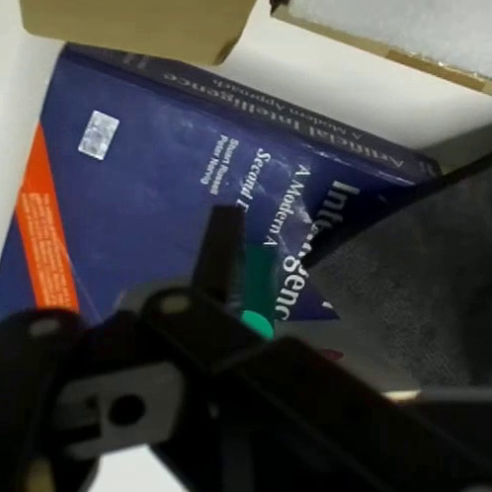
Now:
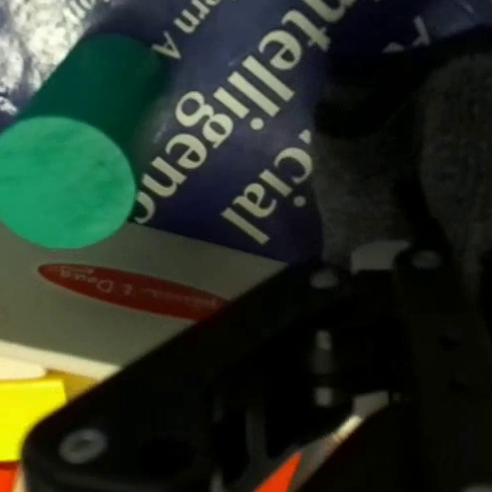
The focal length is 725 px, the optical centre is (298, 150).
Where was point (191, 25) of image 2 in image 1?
[277, 229]
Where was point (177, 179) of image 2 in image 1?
[294, 295]
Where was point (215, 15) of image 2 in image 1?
[286, 222]
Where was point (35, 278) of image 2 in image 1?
hidden
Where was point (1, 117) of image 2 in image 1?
hidden
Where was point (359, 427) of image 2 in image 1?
on the gripper
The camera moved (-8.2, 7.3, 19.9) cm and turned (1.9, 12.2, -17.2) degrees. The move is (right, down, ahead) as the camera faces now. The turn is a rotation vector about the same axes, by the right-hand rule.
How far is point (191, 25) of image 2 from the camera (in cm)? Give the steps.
Same point in image 1: (277, 229)
Lens distortion: small
Corrected for the turn = (277, 229) rotated by (-1.9, -12.2, 17.2) degrees = (94, 222)
Disparity in y = 222 − 25 = 197 px
Pixels from centre = 222 − 150 = 72 px
Depth = (focal length × move down − pixels from centre × move ahead) ÷ disparity = (725 × 7.3 − 72 × 19.9) ÷ 197 = (5292.5 − 1432.8) ÷ 197 = 3859.7 ÷ 197 = 19.6 cm
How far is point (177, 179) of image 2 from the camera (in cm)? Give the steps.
Same point in image 1: (294, 295)
Lens distortion: small
Corrected for the turn = (294, 295) rotated by (-1.9, -12.2, 17.2) degrees = (90, 293)
Disparity in y = 293 − 179 = 114 px
Pixels from centre = 293 − 150 = 143 px
Depth = (focal length × move down − pixels from centre × move ahead) ÷ disparity = (725 × 7.3 − 143 × 19.9) ÷ 114 = (5292.5 − 2845.7) ÷ 114 = 2446.8 ÷ 114 = 21.5 cm
